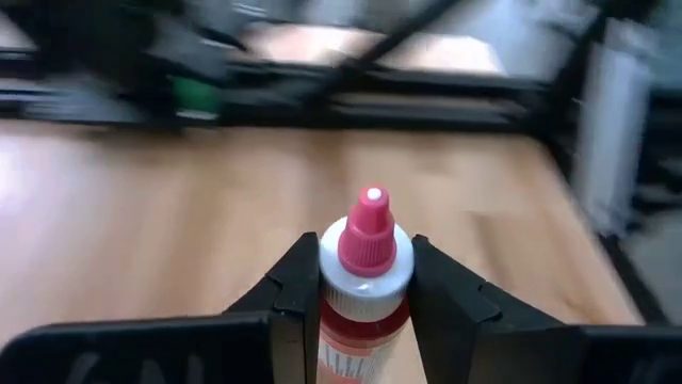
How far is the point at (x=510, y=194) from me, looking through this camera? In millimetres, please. 296 mm.
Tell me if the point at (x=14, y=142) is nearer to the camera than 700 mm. Yes.
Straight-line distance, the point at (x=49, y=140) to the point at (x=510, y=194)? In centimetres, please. 39.6 cm.
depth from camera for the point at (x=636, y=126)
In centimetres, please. 28.2 cm.
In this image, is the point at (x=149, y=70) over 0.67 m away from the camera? No.
